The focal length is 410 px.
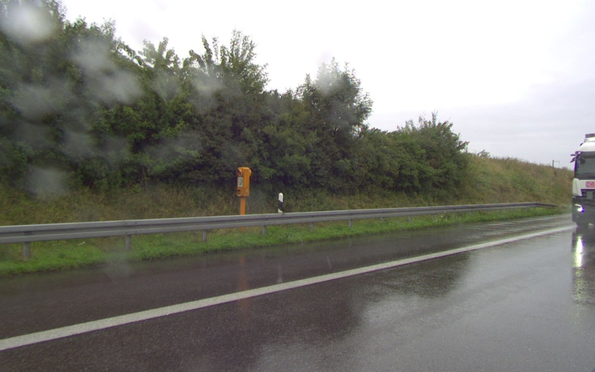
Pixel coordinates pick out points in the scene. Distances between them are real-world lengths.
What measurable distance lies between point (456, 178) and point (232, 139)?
60.4 ft

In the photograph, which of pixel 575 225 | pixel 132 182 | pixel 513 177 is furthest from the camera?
pixel 513 177

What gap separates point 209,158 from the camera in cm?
1467

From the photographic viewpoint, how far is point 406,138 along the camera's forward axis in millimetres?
25417

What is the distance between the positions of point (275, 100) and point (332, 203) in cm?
508

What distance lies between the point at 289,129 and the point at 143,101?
18.0 ft

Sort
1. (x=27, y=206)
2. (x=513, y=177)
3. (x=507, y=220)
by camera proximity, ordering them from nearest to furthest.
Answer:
(x=27, y=206), (x=507, y=220), (x=513, y=177)

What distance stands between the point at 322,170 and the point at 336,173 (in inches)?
71.5

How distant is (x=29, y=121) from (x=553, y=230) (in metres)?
18.1

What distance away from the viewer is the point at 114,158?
41.9 ft

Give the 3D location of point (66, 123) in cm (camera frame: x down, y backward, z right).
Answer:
(-178, -1168, -688)

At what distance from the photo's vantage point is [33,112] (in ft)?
35.6

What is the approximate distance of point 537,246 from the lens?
1153cm

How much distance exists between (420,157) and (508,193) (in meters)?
14.0

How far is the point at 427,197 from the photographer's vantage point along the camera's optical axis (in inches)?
964

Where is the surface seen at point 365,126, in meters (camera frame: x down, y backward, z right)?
(-2.88, -21.26, 3.35)

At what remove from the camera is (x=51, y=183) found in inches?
445

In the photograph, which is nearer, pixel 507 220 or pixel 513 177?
pixel 507 220

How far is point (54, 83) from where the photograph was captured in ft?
38.3

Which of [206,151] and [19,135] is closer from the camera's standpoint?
[19,135]

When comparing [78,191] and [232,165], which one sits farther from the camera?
[232,165]

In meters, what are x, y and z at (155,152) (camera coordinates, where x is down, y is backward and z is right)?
(-1.13, -14.12, -5.00)

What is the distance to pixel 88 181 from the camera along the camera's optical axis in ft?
41.1
